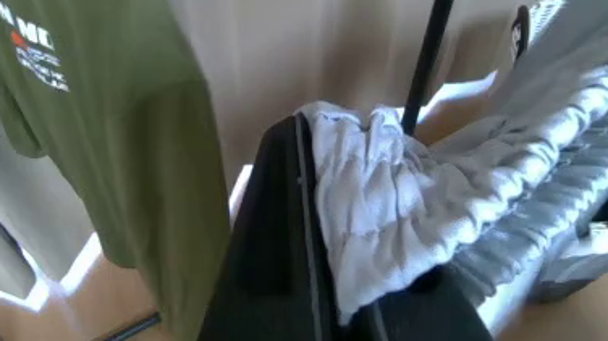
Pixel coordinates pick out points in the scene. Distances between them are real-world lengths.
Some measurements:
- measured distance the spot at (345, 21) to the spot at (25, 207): 64.0 centimetres.
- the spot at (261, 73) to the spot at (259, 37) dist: 8.0 centimetres.
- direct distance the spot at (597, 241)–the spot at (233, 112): 62.0 centimetres.
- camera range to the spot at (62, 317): 101.5 centimetres.
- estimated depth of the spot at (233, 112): 98.2 centimetres.
